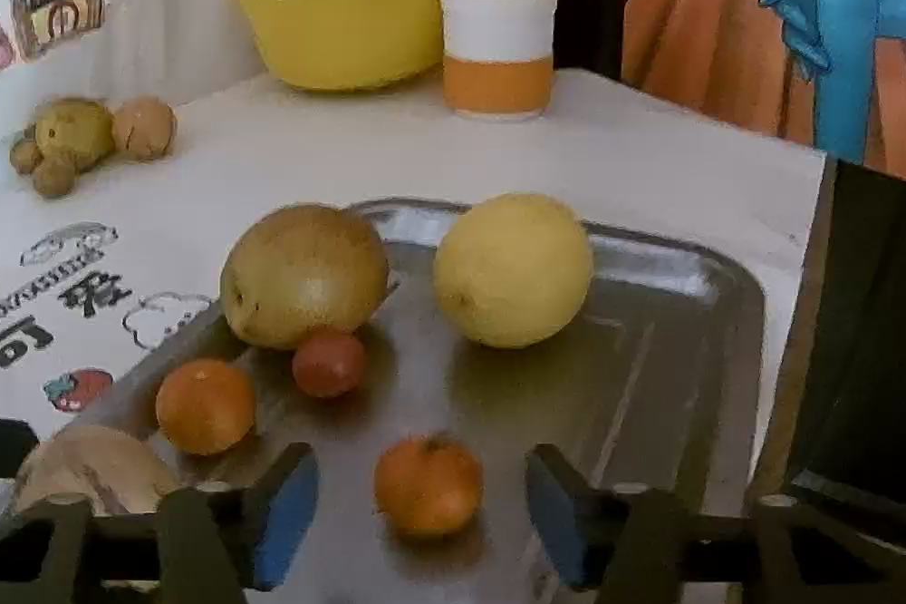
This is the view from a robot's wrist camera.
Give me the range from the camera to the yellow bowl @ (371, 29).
around 46.8 centimeters
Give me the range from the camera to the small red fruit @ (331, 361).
around 22.7 centimeters
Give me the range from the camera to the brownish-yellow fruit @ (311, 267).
around 23.4 centimeters
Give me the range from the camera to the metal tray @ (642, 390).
around 22.8 centimeters
